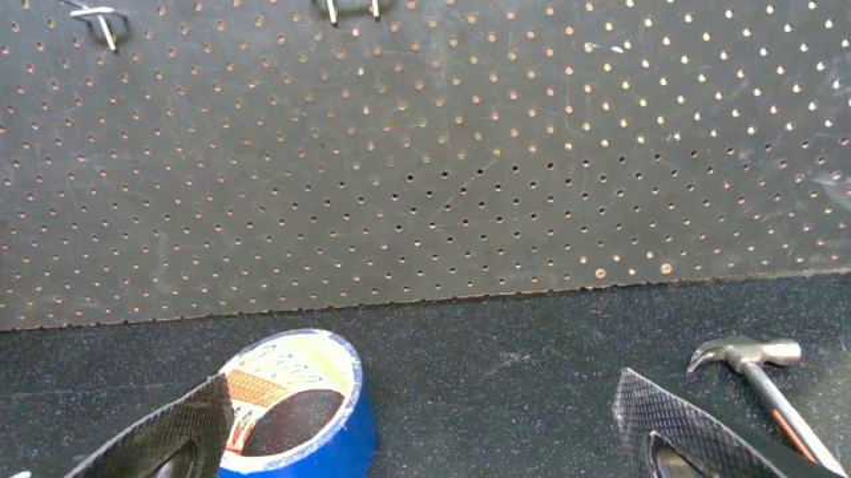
Q1. are the fingers sitting to the left of the tape roll at (321,445)?
A1. No

Q2. gripper too close to the hammer at (739,351). which way should it move sideways, left or right?
A2. left

Q3. vertically in the picture, does the tape roll at (321,445) go down or up to reach the hammer at (739,351)?
A3. up

Q4. Determine whether a 20 centimetres forward translation of the gripper moves the fingertips beyond the point level with the hammer at (739,351).
A4. Yes

